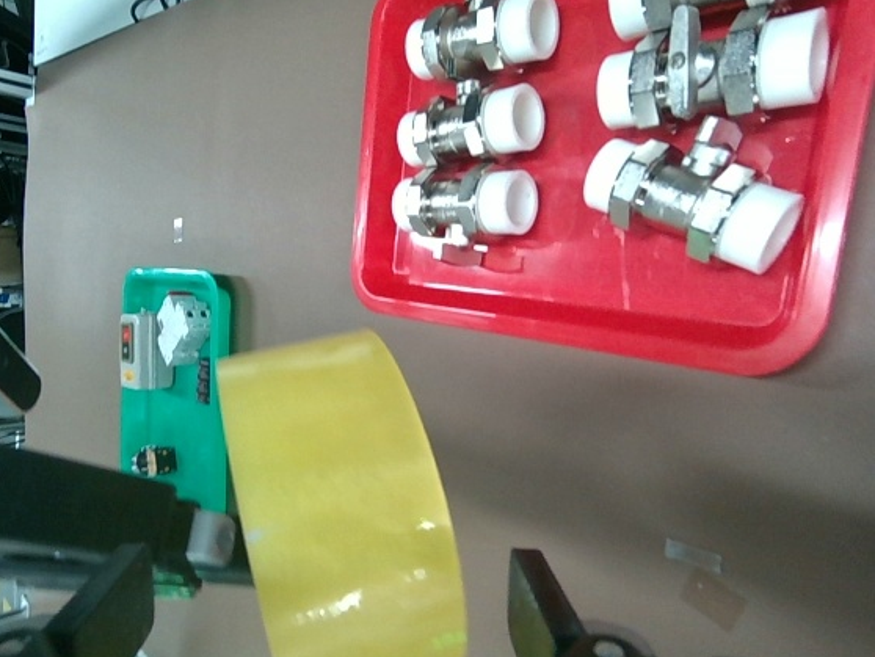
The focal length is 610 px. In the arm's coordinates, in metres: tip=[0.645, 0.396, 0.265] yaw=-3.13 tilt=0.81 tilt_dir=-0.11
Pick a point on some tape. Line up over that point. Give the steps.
Tape: pixel (344, 510)
Going straight down, the gripper lands at: (337, 562)
Offset right in the image ≈ 0.001 m
Offset up in the image ≈ 0.013 m
Image right, in the arm's axes = (cos(yaw), sin(yaw)) = (cos(-3.13), sin(-3.13)) = (-1.000, -0.012)
Image up, in the arm's axes = (-sin(yaw), cos(yaw)) = (0.012, -1.000)
Move = offset right × image right + offset up × image up = 0.001 × (-1.000, -0.012) + 0.013 × (0.012, -1.000) = (-0.001, -0.013) m
Goal = tip + move = (0.645, 0.396) + (-0.001, -0.013) = (0.644, 0.383) m
Distance to move = √((-0.001)² + (-0.013)²) = 0.013 m
Lined up already (within 0.02 m)? 0.013 < 0.02, so yes
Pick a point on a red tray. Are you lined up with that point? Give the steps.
Red tray: pixel (601, 287)
Going straight down, the gripper lands at: (337, 562)
Offset right in the image ≈ -0.050 m, after correcting for the viewing angle (in raw pixels, the point is right of the landing spot)
Offset up in the image ≈ 0.087 m
Image right, in the arm's axes = (cos(yaw), sin(yaw)) = (cos(-3.13), sin(-3.13)) = (-1.000, -0.012)
Image up, in the arm's axes = (-sin(yaw), cos(yaw)) = (0.012, -1.000)
Move = offset right × image right + offset up × image up = -0.050 × (-1.000, -0.012) + 0.087 × (0.012, -1.000) = (0.051, -0.086) m
Goal = tip + move = (0.645, 0.396) + (0.051, -0.086) = (0.696, 0.310) m
Distance to move = √(0.051² + (-0.086)²) = 0.100 m
Lined up (within 0.02 m)? 0.100 ≥ 0.02, so no
